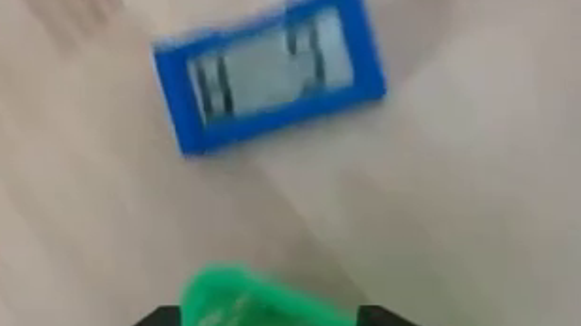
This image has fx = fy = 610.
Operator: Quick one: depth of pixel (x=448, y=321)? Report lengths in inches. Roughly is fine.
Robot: 7 inches.
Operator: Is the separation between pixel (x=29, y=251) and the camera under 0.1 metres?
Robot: No.
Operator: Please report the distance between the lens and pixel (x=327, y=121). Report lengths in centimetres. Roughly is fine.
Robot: 19 centimetres.
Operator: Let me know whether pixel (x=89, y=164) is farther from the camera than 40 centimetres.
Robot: No.
